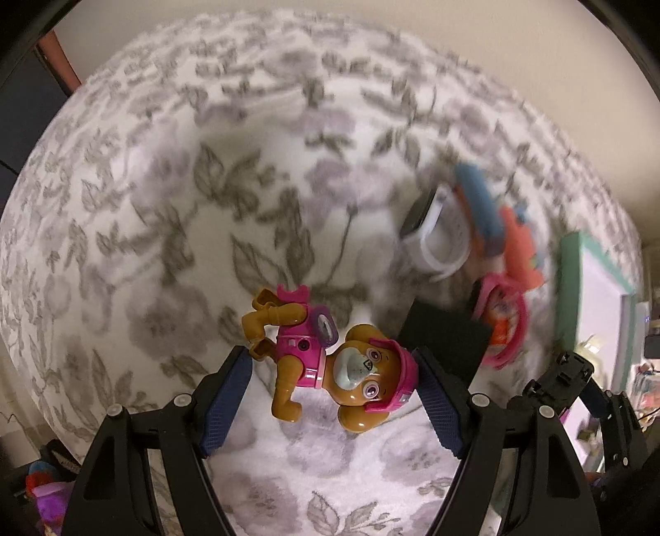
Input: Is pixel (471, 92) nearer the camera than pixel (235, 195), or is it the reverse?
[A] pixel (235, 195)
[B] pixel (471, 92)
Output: A
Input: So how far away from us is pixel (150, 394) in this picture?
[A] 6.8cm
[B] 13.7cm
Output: B
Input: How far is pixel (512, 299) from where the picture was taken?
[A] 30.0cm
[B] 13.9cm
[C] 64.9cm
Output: B
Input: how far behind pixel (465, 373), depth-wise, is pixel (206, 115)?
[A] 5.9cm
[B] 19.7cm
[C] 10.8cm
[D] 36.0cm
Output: A
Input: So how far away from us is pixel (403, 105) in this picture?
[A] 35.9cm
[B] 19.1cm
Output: B
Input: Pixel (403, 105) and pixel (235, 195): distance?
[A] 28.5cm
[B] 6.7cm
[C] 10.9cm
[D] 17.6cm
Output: D
